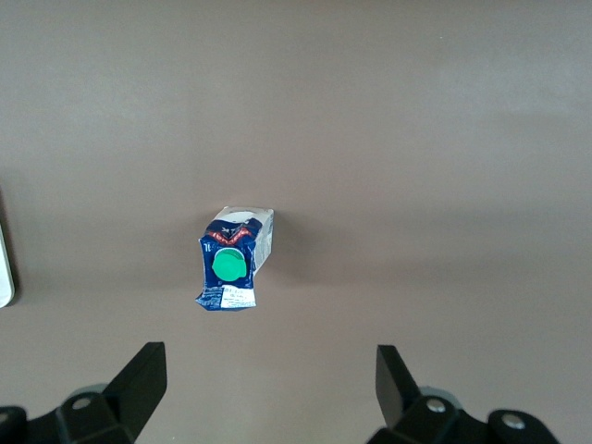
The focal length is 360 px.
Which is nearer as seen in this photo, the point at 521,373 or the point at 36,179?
the point at 36,179

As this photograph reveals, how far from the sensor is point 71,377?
0.610 meters

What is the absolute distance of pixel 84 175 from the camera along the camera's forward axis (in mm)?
532

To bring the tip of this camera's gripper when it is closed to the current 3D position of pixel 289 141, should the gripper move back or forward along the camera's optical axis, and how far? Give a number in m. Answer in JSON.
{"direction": "forward", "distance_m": 0.358}

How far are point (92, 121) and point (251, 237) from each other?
1.067ft

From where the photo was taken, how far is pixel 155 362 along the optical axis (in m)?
0.139

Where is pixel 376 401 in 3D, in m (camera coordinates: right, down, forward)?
(0.138, 0.313, 0.623)

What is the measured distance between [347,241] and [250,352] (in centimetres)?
24.9

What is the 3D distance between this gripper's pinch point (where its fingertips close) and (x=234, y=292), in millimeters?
215

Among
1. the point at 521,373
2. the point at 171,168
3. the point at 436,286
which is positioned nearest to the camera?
the point at 171,168

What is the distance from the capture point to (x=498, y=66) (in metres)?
0.498

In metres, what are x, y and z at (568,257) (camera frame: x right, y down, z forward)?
(0.429, 0.054, 0.563)

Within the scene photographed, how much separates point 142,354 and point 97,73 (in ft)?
1.648

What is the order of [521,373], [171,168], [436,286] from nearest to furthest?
[171,168]
[436,286]
[521,373]

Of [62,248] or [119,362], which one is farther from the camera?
[119,362]

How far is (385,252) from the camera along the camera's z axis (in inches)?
22.06

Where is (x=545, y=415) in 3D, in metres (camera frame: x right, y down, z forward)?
(0.439, 0.342, 0.630)

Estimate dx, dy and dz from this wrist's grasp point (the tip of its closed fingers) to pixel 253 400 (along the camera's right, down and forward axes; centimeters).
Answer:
(-6.6, 25.0, 45.8)

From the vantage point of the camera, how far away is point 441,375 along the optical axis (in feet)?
2.006

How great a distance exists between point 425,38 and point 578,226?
1.225 ft

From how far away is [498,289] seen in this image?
575mm

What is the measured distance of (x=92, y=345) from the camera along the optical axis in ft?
1.955

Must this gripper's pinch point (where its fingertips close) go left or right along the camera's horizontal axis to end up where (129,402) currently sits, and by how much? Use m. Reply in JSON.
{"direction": "left", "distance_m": 0.045}

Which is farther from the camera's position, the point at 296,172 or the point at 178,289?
the point at 178,289

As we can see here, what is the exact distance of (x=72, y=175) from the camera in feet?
1.744

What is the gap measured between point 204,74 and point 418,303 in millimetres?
478

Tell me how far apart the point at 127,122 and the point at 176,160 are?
0.087 metres
